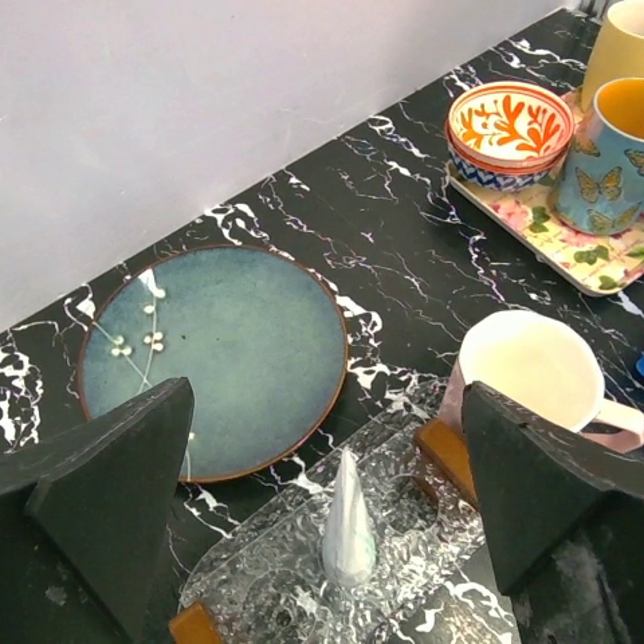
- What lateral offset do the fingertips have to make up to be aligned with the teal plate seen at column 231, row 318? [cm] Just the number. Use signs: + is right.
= -8.5
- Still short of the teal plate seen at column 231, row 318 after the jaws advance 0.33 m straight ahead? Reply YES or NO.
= NO
